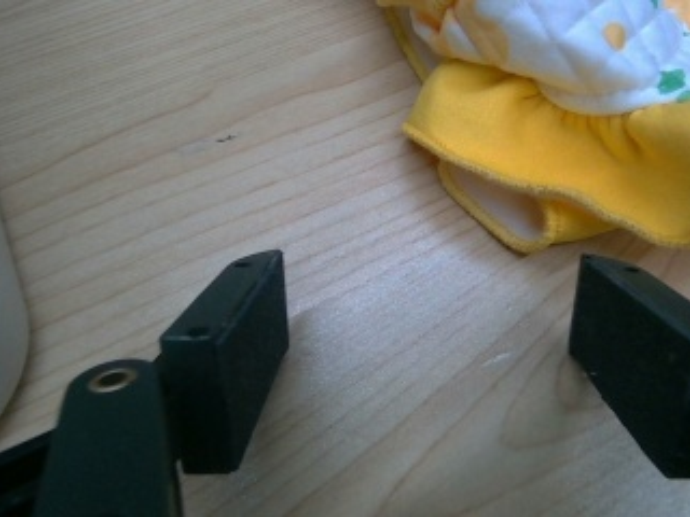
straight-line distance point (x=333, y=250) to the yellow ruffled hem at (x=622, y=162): 73 mm
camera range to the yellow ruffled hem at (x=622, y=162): 106 mm
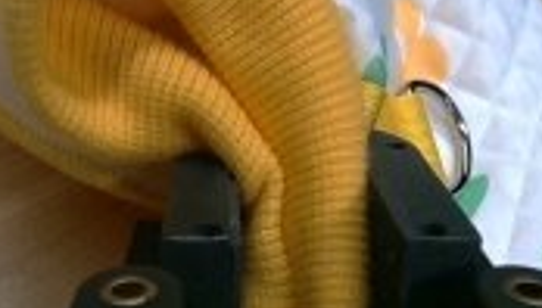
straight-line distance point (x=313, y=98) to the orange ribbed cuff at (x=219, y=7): 17 mm
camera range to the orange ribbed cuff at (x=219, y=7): 84 mm
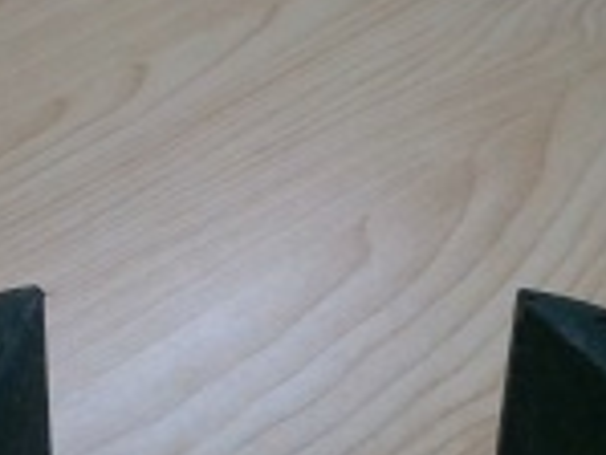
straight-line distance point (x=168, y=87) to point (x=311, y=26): 66 mm
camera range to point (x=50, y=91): 295 mm
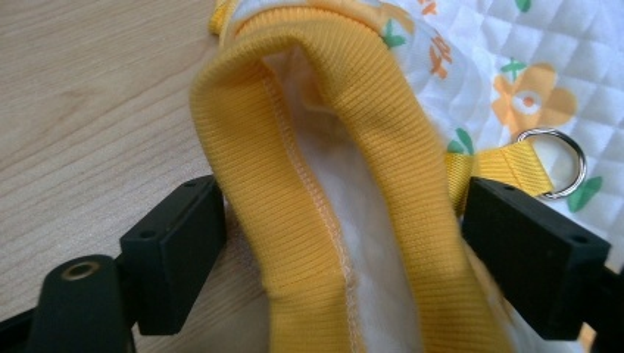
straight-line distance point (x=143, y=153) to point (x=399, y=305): 94 mm
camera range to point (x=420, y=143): 66 mm
